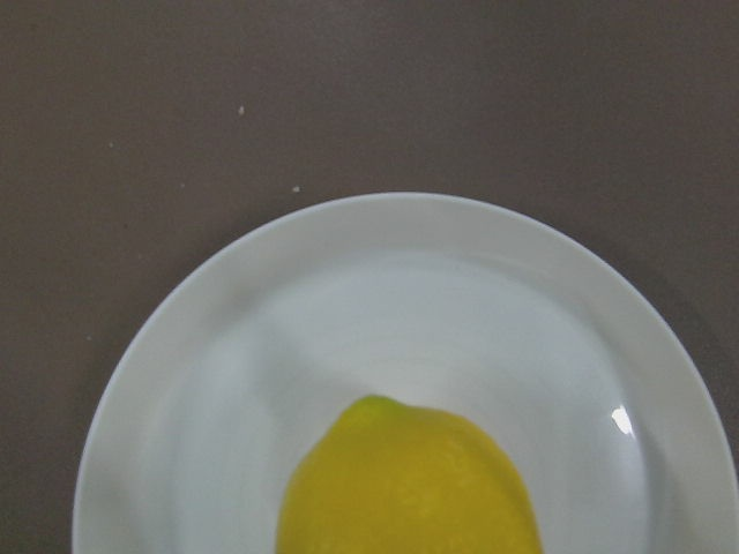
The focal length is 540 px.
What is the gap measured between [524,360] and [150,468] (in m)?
0.12

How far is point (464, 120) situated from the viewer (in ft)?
0.60

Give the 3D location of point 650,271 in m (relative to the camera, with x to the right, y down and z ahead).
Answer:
(0.094, -0.002, 0.179)

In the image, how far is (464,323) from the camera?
170mm

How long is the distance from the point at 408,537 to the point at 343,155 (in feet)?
0.39

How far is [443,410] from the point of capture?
0.548ft

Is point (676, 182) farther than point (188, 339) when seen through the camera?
Yes

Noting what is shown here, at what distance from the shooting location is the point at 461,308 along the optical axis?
0.558 feet

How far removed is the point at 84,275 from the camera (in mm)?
174

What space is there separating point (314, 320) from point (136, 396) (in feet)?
0.18

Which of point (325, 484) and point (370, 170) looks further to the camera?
point (370, 170)

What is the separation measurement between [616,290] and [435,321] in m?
0.06

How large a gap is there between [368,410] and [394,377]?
0.042ft

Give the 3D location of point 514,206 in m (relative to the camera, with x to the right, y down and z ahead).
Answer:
(0.049, -0.025, 0.181)

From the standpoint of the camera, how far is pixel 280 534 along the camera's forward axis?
0.528ft

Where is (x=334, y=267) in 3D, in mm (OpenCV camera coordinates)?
(-11, -4, 167)

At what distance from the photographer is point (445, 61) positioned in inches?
7.34

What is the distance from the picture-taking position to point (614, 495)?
0.16 metres

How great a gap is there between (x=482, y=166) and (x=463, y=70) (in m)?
0.04

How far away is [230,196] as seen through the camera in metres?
0.18
